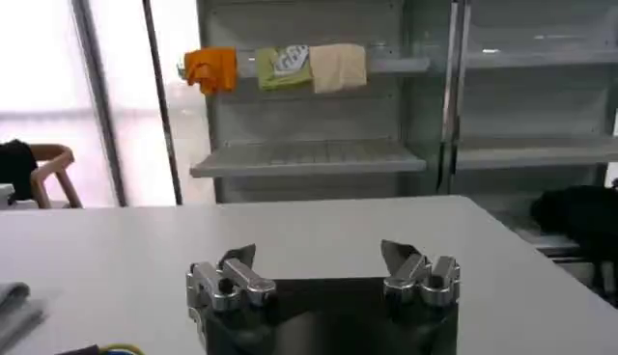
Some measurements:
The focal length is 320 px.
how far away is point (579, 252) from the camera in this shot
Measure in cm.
About 120.5 cm.

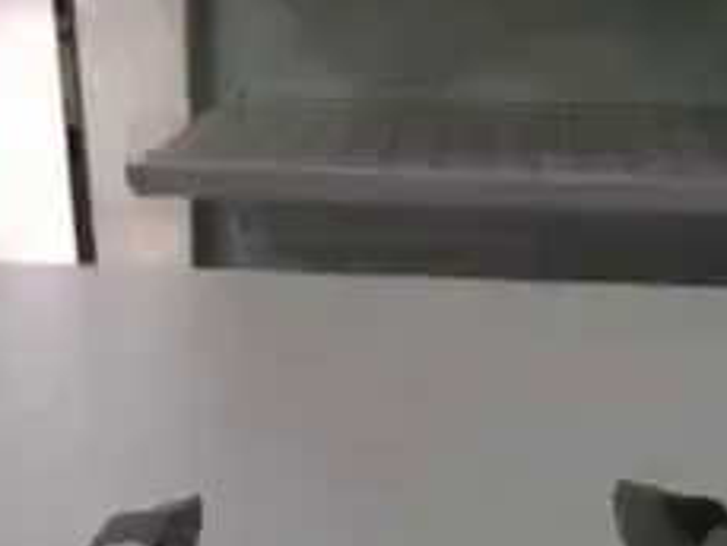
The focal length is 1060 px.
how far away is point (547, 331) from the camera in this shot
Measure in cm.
About 59.0 cm.

